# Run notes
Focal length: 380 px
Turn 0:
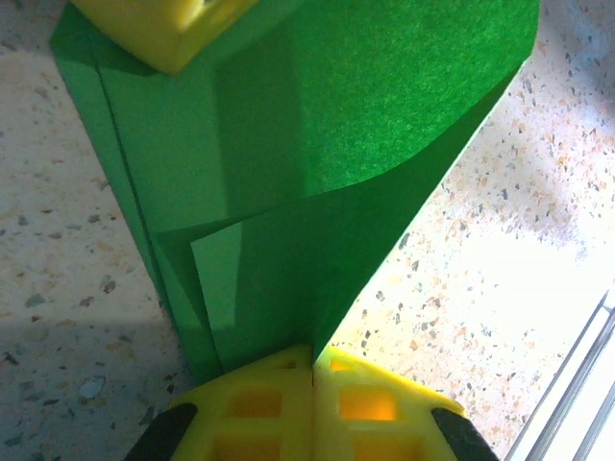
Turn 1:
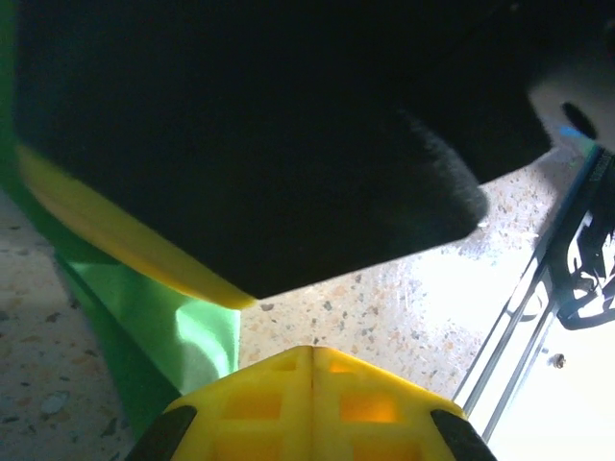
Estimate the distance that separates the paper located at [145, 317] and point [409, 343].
10.3 cm
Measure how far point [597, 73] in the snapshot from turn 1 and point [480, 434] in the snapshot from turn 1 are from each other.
21.0 cm
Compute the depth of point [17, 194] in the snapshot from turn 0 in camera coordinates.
6.8 cm
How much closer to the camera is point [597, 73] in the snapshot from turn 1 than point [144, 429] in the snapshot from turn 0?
4.7 cm
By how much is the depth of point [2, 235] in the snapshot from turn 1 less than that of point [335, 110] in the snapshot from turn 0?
2.4 cm
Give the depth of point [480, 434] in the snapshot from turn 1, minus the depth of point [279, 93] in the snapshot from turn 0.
10.7 cm
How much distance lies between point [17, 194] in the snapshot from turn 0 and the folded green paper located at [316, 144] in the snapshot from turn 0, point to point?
6.2 cm
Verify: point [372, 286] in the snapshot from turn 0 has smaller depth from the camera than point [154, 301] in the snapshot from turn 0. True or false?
false
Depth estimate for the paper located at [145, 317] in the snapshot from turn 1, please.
8.5 cm
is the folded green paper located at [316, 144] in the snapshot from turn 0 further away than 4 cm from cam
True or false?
true
